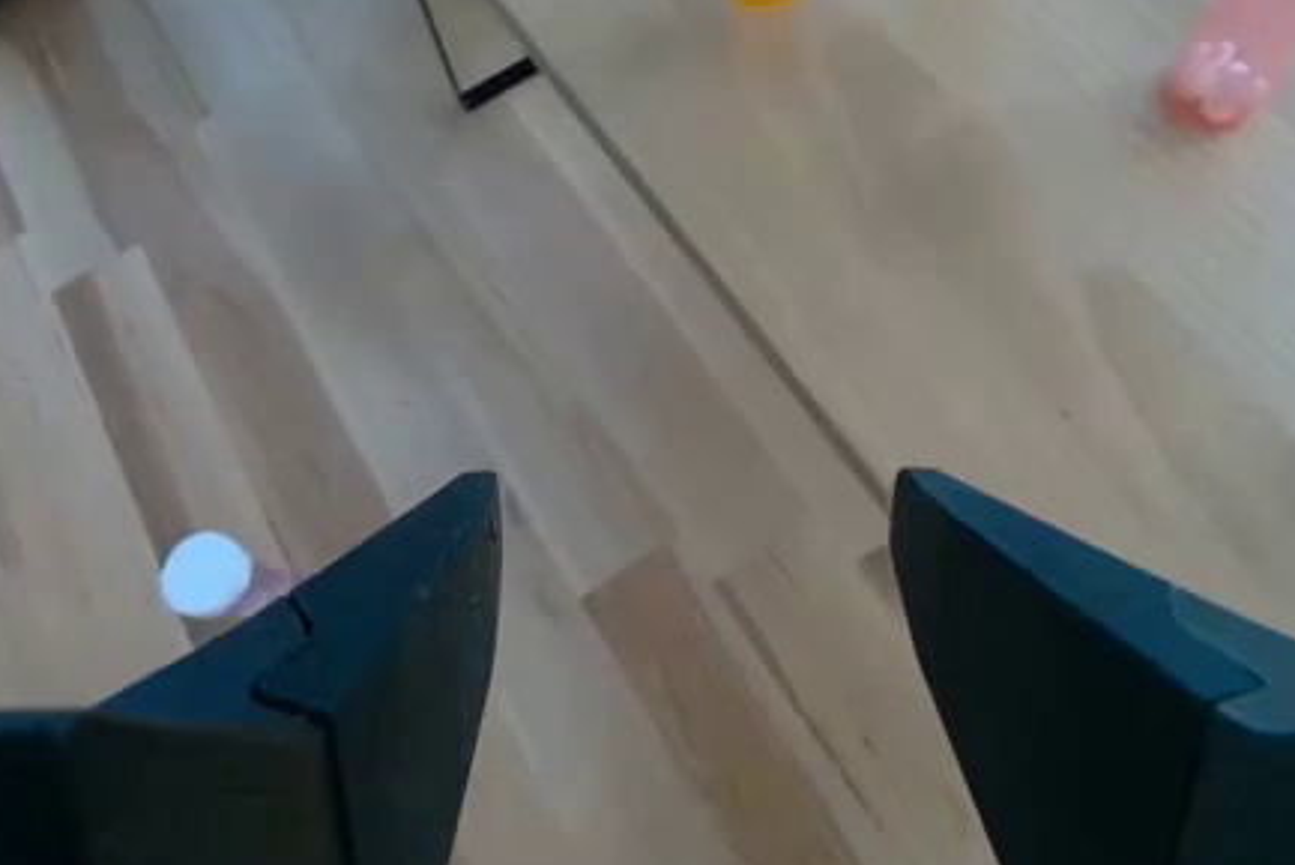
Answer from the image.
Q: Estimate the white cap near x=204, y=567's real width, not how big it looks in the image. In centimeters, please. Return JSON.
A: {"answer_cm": 2.6}
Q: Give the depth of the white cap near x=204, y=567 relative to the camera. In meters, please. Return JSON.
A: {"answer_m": 0.312}
